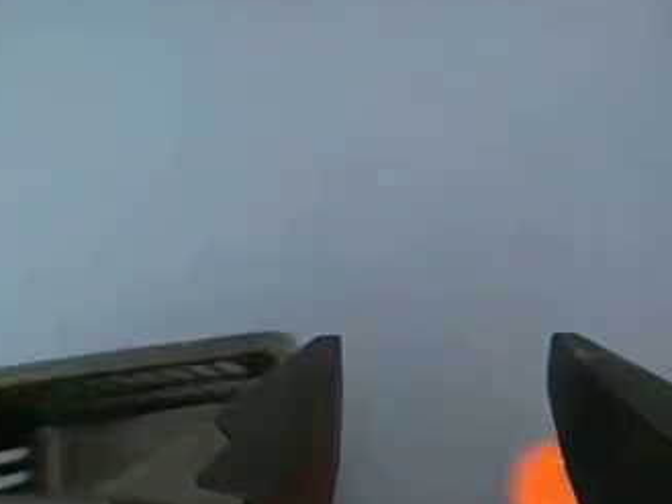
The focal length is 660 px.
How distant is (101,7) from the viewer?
236mm

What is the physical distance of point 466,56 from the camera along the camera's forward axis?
20.7cm

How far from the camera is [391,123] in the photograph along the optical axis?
208mm

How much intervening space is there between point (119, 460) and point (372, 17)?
16.1cm

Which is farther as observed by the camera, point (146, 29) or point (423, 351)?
point (146, 29)

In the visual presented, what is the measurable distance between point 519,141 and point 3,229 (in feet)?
0.565

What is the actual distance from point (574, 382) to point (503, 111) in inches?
5.02

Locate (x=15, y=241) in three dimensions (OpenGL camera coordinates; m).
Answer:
(-0.106, 0.003, -0.227)

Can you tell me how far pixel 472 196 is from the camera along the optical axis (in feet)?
0.655

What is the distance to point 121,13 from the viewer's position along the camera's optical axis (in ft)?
0.767

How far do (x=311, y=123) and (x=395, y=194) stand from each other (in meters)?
0.036

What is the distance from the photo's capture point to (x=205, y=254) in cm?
21.3

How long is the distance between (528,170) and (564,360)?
0.367ft

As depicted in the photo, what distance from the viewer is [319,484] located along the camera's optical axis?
0.086 metres

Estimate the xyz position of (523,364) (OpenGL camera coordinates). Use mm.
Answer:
(55, -32, -189)

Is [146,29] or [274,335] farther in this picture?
[146,29]

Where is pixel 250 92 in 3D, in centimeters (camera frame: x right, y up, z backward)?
(-2.8, 5.2, -21.9)

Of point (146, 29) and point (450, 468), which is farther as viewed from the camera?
point (146, 29)

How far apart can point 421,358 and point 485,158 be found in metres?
0.064

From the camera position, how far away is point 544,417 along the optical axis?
185 millimetres

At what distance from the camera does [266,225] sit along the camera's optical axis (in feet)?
0.692
